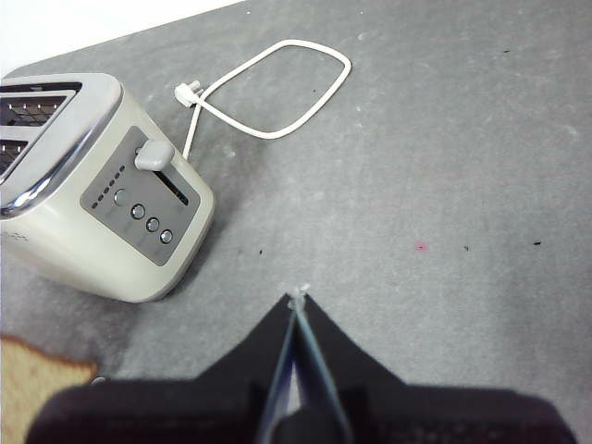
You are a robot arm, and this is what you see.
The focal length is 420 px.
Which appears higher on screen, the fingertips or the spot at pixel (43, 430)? The fingertips.
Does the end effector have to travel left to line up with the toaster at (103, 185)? Yes.
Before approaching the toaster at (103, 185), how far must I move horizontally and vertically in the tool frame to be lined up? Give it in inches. Left 6.2 inches, down 0.8 inches.
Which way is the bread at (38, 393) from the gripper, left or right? Left.
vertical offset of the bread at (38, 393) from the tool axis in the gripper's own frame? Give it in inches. Down 8.7 inches.
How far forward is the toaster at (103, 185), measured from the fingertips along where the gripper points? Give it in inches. 8.0 inches.
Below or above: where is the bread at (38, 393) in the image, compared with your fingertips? Below.
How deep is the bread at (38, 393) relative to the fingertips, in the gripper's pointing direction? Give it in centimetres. 19.2 centimetres.
